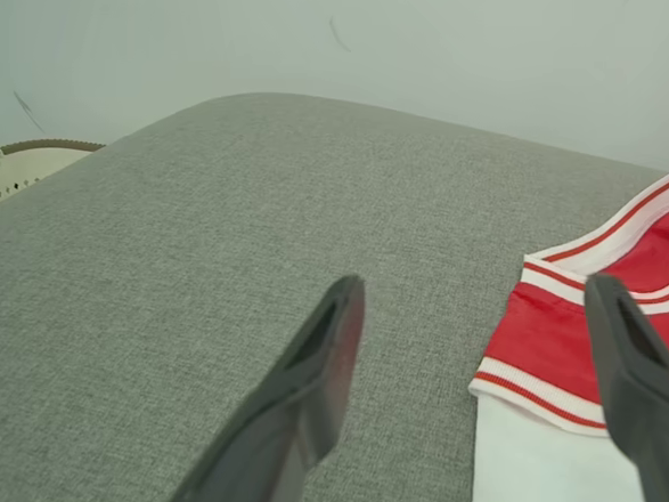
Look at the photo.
Q: I'd like the distance from the camera to the point at 392,97.
1. 0.623 metres 2. 2.585 metres 3. 0.306 metres 4. 1.269 metres
A: 1. 0.623 metres
Q: Depth of the point at 609,183 minus depth of the point at 508,318?
1. 0.129 metres 2. 0.027 metres 3. 0.059 metres 4. 0.012 metres
A: 1. 0.129 metres
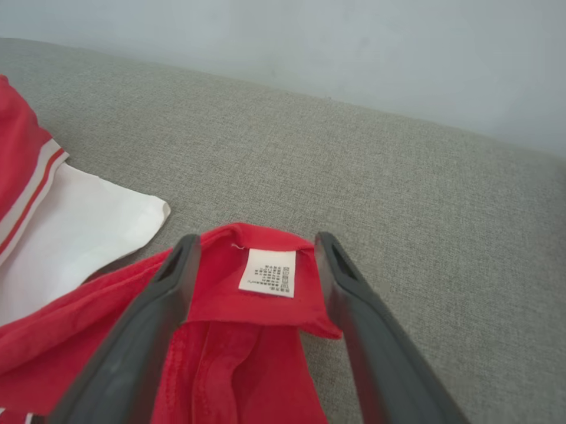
Q: I'd like the distance from the camera to the point at 33,100.
1. 0.214 metres 2. 0.109 metres
A: 1. 0.214 metres
Q: Depth of the point at 65,137 minus depth of the point at 539,308?
1. 0.019 metres 2. 0.033 metres
A: 2. 0.033 metres
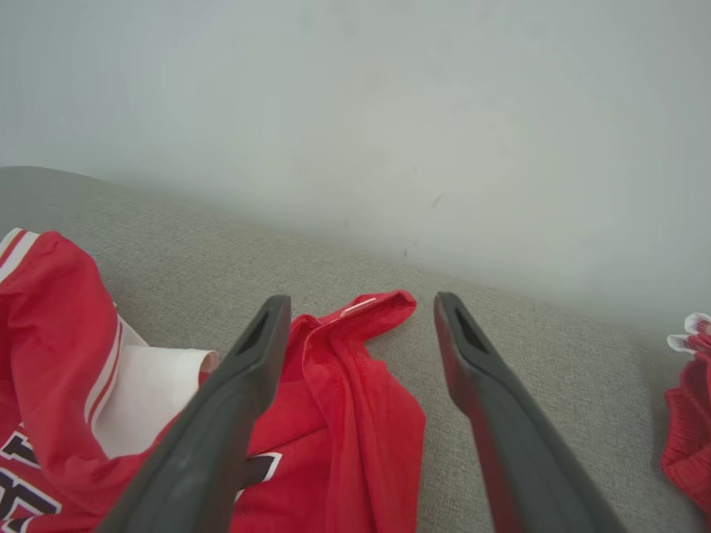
Q: I'd like the distance from the camera to the point at 634,161.
1. 0.456 metres 2. 0.321 metres
A: 2. 0.321 metres
Q: Depth of the point at 389,194 minus depth of the point at 668,23?
1. 0.632 metres 2. 0.169 metres 3. 0.327 metres
A: 2. 0.169 metres
